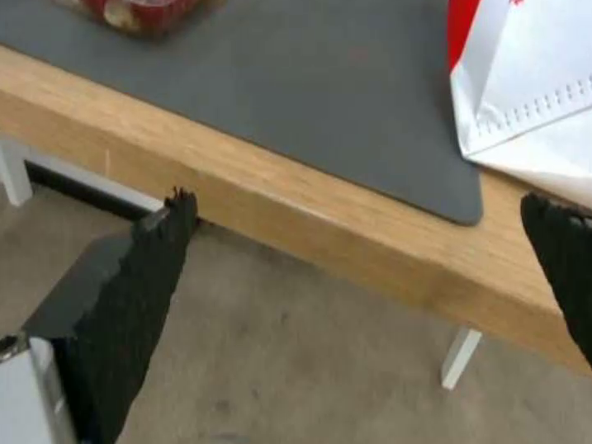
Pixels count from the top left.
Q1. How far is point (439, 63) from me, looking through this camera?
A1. The depth is 32.5 cm.

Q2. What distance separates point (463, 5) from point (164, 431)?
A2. The distance is about 83.4 cm.

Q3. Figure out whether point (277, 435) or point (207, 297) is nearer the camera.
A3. Point (277, 435), by the look of it.

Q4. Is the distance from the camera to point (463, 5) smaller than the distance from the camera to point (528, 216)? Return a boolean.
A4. False

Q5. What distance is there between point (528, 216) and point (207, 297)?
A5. Estimated: 101.0 cm.

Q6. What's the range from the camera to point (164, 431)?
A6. 84.9 cm or so.

